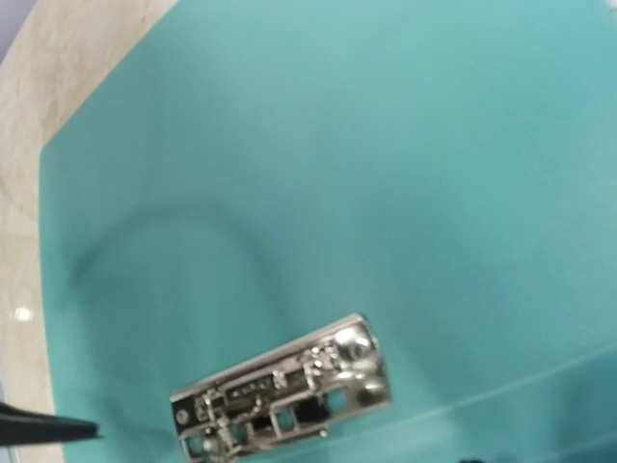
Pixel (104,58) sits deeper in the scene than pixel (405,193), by 14.6 cm.
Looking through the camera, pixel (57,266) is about 28.2 cm away.
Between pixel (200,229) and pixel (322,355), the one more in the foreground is pixel (322,355).
